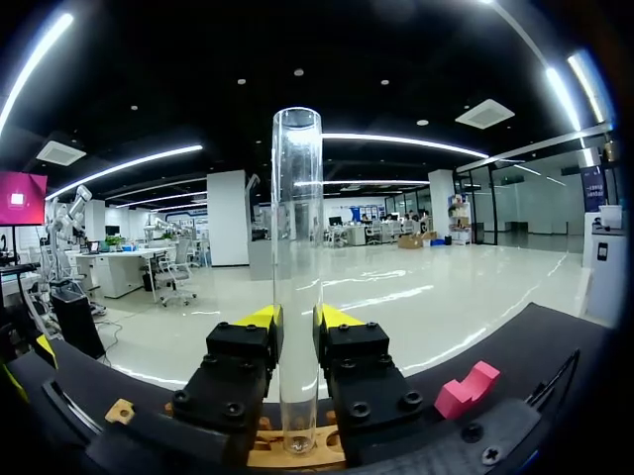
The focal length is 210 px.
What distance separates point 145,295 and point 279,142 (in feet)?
12.179

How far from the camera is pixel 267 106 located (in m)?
2.686

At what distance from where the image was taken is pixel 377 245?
5.655m

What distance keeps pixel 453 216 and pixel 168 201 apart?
8.189m

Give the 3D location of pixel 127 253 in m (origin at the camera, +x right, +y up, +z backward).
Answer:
(-2.663, -0.354, -2.305)

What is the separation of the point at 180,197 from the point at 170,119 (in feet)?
10.597

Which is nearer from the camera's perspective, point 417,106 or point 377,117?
point 417,106

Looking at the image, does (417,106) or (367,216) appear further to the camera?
(367,216)

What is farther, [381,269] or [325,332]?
[381,269]

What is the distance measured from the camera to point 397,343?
1417 millimetres

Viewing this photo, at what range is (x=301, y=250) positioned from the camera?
0.094 meters

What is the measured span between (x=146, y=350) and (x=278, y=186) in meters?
2.054

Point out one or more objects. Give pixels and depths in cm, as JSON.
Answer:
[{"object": "test tube", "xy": [298, 219], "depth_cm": 9.4}]

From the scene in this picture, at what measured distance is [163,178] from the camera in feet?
14.635

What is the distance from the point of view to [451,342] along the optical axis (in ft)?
3.978

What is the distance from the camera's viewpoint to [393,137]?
3494mm

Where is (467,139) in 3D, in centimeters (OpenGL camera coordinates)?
(355.7, 200.1, -321.1)

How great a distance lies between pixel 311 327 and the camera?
9.5 centimetres
